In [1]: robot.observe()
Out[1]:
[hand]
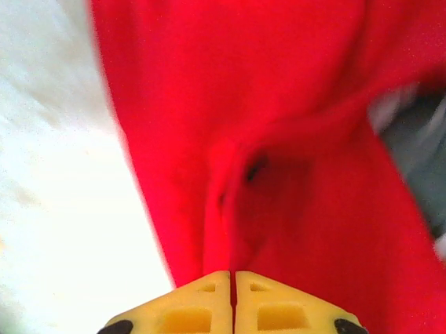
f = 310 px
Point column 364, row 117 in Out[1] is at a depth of sixteen centimetres.
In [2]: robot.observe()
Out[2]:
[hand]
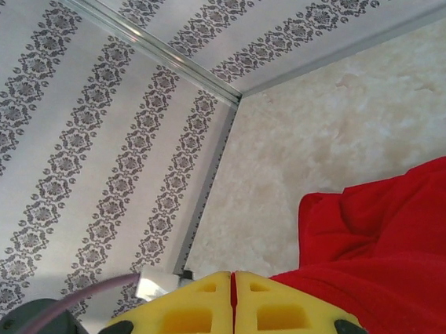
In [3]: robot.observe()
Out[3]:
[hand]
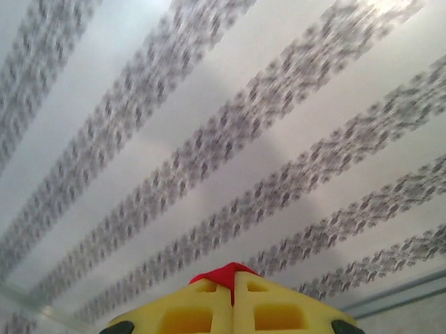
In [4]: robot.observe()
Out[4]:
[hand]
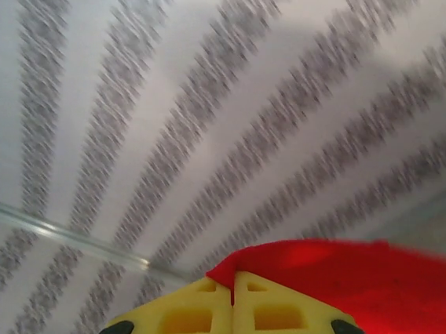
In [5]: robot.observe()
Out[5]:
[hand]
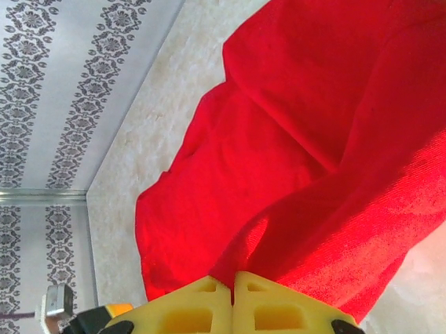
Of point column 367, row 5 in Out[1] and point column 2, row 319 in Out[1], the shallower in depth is point column 367, row 5 in Out[1].
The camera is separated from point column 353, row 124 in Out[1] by sixteen centimetres.
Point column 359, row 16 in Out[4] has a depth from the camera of thirty-nine centimetres.
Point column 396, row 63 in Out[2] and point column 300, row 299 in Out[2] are fifty-one centimetres apart.
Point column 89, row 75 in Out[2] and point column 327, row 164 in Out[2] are fifty-eight centimetres apart.
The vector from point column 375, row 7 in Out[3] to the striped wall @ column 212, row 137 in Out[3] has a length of twenty-six centimetres.
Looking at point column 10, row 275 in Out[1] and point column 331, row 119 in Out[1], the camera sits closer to point column 331, row 119 in Out[1].
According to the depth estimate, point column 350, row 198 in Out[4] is sixty-four centimetres from the camera.
